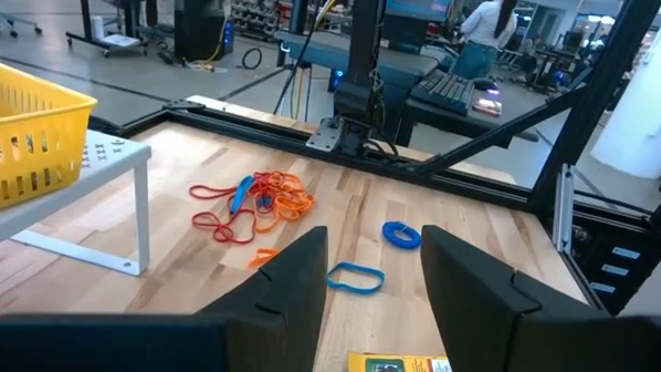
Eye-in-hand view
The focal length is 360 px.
Operator: whats the distance to the yellow basket @ (40, 122) from the gripper fingers
Robot: about 20.7 centimeters
